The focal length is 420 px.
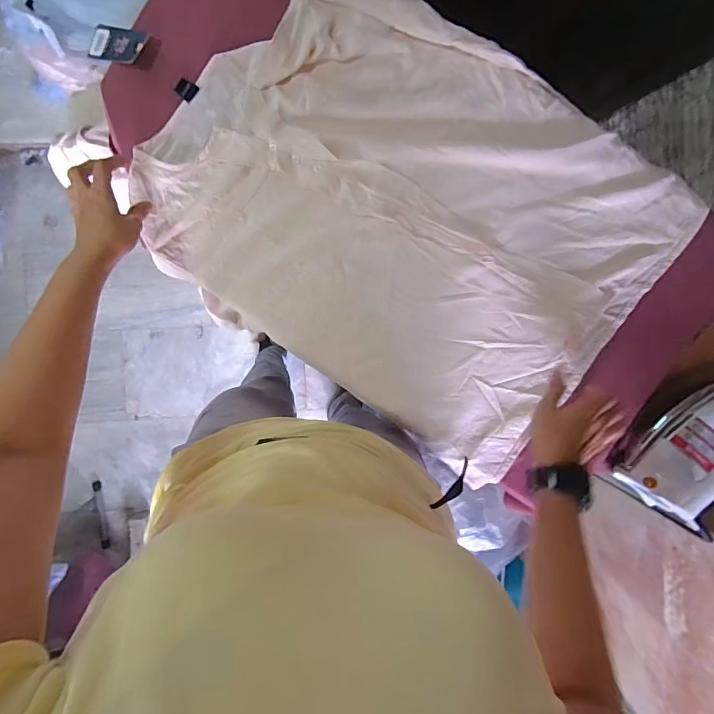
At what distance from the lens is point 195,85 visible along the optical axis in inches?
19.94

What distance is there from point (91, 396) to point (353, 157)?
1210 mm

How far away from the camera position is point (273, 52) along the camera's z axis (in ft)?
1.597

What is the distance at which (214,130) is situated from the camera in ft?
1.684

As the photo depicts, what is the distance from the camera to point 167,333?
133.8 cm

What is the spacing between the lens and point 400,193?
0.536 m

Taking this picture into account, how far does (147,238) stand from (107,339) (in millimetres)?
932

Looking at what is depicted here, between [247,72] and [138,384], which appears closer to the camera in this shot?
[247,72]

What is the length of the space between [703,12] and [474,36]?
0.488 metres

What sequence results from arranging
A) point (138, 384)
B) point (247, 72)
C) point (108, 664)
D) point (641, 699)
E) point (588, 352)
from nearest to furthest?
1. point (108, 664)
2. point (247, 72)
3. point (588, 352)
4. point (641, 699)
5. point (138, 384)

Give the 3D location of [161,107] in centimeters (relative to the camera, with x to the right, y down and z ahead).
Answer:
(-26.3, -33.7, 52.4)

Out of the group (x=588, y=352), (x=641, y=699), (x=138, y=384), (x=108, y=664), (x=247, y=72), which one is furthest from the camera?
(x=138, y=384)

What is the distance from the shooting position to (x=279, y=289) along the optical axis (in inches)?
22.25

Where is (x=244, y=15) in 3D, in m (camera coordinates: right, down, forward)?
(-0.146, -0.444, 0.497)

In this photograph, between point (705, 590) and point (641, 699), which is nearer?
point (705, 590)

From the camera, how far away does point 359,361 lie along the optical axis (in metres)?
0.583

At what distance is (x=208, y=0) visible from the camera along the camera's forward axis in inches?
19.49

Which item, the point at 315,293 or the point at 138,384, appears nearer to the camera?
the point at 315,293

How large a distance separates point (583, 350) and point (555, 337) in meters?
0.042

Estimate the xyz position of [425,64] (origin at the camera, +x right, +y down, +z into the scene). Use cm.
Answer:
(8.7, -37.6, 50.3)

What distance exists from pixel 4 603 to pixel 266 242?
1.410ft

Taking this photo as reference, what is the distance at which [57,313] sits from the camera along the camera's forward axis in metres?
0.380

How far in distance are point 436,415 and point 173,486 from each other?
343mm
